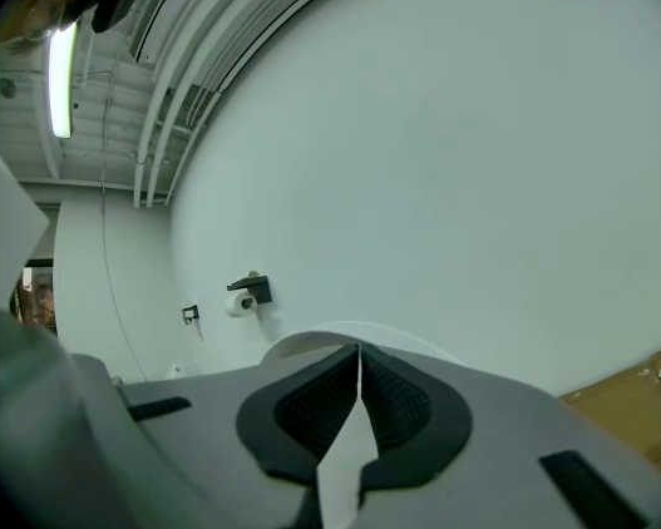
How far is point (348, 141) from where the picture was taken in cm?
44.0

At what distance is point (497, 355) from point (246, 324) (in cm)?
90.5

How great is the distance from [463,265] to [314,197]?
0.419 m

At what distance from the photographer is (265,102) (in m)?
0.697

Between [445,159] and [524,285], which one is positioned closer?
[524,285]

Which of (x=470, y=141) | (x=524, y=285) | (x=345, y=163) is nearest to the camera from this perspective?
(x=524, y=285)

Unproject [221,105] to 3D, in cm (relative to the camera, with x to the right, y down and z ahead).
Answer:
(-88.4, -117.5, 109.1)

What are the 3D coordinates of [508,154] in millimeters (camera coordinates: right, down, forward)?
(327, -204, 224)

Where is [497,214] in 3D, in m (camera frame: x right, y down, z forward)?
(0.300, -0.087, 0.255)

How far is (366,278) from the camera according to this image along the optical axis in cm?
43.6

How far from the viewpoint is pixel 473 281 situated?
0.293m

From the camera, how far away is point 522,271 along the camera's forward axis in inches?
9.25

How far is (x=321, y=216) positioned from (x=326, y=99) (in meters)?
0.387

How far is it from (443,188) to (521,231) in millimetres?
170

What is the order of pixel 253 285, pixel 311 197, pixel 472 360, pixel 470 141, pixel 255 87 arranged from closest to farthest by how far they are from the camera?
1. pixel 470 141
2. pixel 472 360
3. pixel 311 197
4. pixel 253 285
5. pixel 255 87

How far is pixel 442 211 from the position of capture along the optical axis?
1.049 feet

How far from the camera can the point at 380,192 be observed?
398 mm

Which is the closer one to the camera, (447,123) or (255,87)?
(447,123)

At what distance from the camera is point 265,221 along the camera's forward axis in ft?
2.227

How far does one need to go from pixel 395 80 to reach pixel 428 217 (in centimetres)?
38.1

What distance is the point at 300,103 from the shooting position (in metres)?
0.549

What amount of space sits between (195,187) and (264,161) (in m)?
1.085
